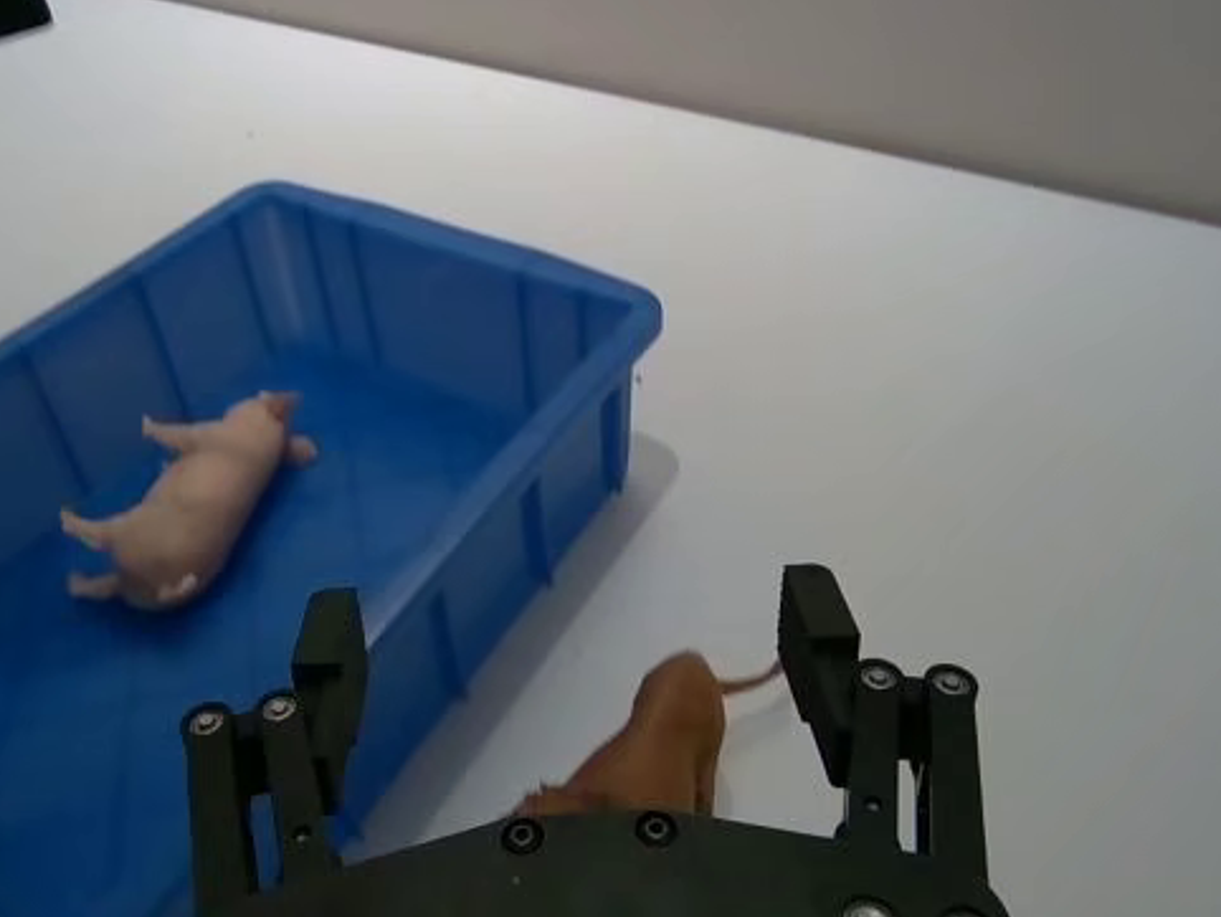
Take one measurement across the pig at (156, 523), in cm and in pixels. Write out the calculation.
True size ~ 8.8 cm
Edges: (91, 599), (270, 392)
Size in pixels = sqrt((270 - 91)**2 + (599 - 392)**2) = 274 px
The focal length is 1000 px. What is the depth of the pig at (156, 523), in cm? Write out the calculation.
Distance from the camera = focal length * true size / size in pixels = 1000 * 8.8 / 274 = 32.1 cm
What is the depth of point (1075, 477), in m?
0.345
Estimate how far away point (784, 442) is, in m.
0.365
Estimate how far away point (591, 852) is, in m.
0.108
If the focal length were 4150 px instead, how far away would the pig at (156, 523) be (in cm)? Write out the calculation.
Distance from the camera = focal length * true size / size in pixels = 4150 * 8.8 / 274 = 133.3 cm
